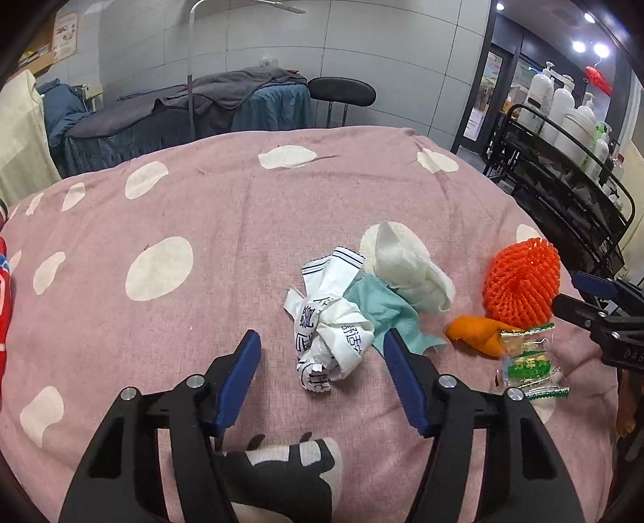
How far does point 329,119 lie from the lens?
1054mm

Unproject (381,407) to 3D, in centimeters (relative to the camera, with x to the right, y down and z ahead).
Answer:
(3.1, 7.4, 11.6)

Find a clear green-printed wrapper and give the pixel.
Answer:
[527,362]

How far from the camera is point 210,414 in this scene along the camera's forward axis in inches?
2.46

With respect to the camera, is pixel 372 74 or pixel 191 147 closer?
pixel 191 147

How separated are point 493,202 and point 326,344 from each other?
0.27 metres

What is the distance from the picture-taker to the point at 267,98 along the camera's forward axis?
25.60 inches

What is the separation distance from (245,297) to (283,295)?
0.03 m

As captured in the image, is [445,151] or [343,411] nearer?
[343,411]

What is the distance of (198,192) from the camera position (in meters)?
0.23

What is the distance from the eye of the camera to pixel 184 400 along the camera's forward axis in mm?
63

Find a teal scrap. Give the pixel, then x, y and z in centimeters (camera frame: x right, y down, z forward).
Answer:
(386, 309), at (3.9, 2.5, 15.0)

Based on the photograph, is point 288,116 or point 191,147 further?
point 288,116

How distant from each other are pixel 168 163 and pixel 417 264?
0.34 m

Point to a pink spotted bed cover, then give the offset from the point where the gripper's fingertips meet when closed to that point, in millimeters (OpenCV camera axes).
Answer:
(225,225), offset (-84, -73, 69)

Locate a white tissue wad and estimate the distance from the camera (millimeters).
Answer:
[406,269], 156 millimeters

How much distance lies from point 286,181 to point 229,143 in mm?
147

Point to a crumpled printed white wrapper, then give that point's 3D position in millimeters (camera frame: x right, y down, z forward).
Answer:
[328,322], at (2, 23, 109)

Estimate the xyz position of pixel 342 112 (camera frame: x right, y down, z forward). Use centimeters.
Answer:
(9.3, -77.0, 103.1)

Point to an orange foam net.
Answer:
[521,281]

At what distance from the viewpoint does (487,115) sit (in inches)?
90.30

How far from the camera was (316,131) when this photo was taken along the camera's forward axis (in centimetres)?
31.7

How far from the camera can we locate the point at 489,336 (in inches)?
6.80
